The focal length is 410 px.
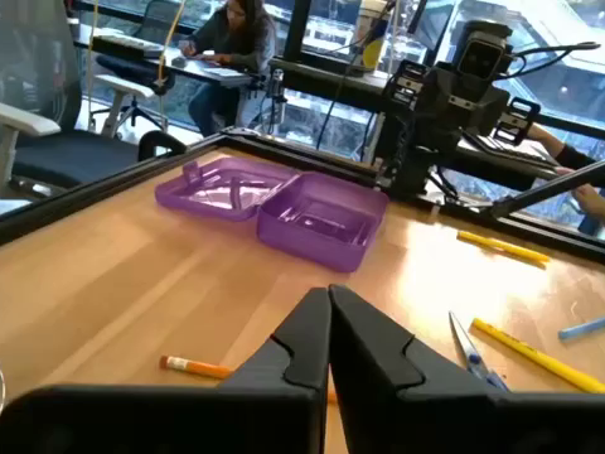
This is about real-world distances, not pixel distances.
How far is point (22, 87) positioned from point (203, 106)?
135.2 centimetres

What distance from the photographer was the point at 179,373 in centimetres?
28.7

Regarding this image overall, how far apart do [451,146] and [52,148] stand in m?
1.473

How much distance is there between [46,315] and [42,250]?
0.098 m

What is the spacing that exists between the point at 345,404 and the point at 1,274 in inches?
14.13

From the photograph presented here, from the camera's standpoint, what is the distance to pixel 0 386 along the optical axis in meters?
0.216

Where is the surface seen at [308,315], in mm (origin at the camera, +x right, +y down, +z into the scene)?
(1, 18, 83)

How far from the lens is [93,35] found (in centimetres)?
219.0

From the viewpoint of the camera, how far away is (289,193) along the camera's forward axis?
1.958 ft

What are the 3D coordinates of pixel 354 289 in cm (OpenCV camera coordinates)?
(5.6, 6.8, 45.0)

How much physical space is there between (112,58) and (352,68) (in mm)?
1613

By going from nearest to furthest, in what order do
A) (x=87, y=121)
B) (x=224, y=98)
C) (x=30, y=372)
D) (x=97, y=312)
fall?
1. (x=30, y=372)
2. (x=97, y=312)
3. (x=87, y=121)
4. (x=224, y=98)

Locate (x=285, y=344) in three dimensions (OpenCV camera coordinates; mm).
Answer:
(-3, 20, 70)

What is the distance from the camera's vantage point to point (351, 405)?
3.21 inches

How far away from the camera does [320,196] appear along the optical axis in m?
0.667

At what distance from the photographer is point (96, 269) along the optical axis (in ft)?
1.211

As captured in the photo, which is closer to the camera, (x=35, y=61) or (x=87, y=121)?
(x=35, y=61)

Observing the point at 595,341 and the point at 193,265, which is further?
the point at 595,341

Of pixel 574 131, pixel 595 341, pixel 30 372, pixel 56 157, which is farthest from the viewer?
pixel 574 131

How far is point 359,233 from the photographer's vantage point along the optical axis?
581mm

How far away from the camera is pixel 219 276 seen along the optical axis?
40.9 cm

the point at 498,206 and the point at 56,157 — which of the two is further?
the point at 56,157

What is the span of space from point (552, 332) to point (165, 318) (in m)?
0.419
